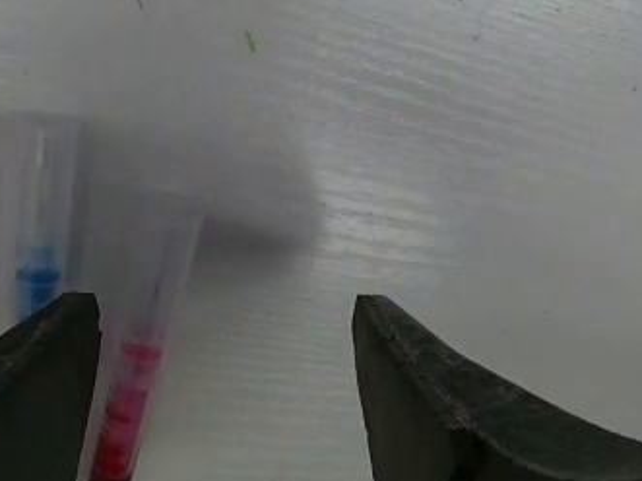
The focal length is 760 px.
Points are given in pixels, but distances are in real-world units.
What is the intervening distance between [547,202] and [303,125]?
0.061 meters

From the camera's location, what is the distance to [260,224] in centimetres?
16.1

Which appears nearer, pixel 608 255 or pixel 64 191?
pixel 64 191

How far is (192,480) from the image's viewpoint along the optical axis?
7.23 inches

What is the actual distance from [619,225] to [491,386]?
10.2 cm

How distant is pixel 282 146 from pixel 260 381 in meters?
0.057

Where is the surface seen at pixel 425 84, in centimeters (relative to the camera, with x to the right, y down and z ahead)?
(2.1, -3.2, 15.7)

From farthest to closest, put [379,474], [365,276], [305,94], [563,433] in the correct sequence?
1. [365,276]
2. [305,94]
3. [379,474]
4. [563,433]

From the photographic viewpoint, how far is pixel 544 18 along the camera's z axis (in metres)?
0.158

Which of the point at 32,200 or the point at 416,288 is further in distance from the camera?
the point at 416,288

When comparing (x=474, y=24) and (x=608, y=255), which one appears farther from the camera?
(x=608, y=255)

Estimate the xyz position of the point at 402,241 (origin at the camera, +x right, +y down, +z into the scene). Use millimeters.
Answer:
(18, 0, 171)

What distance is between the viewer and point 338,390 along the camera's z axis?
7.22 inches

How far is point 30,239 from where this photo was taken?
14.8 centimetres

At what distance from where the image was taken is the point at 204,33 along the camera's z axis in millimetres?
142

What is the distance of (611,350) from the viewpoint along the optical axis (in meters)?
0.200

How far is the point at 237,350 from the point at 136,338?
0.91 inches

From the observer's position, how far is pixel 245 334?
17.1 centimetres

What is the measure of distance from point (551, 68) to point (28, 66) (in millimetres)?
106

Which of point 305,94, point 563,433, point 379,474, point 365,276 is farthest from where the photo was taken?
point 365,276

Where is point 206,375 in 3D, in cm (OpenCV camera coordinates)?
(-2.6, 3.1, 17.2)

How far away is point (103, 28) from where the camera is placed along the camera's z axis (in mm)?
136

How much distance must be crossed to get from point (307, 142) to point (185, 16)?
0.116 ft
